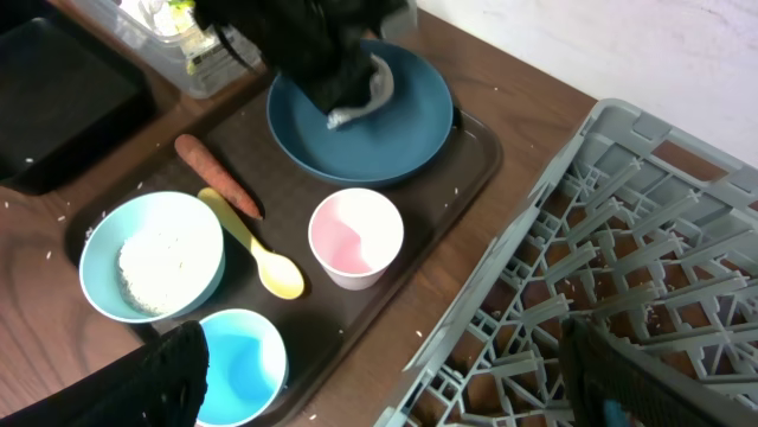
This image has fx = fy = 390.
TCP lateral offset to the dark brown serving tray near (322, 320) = left: 5 cm
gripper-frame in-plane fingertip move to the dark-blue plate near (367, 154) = left: 1 cm, down: 5 cm
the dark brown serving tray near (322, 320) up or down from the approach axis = down
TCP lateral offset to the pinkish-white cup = left: 2 cm
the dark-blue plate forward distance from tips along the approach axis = 36 cm
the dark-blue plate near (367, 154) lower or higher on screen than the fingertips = higher
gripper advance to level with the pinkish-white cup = 25 cm
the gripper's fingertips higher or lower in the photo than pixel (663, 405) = higher
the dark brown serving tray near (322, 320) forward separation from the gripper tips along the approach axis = 21 cm
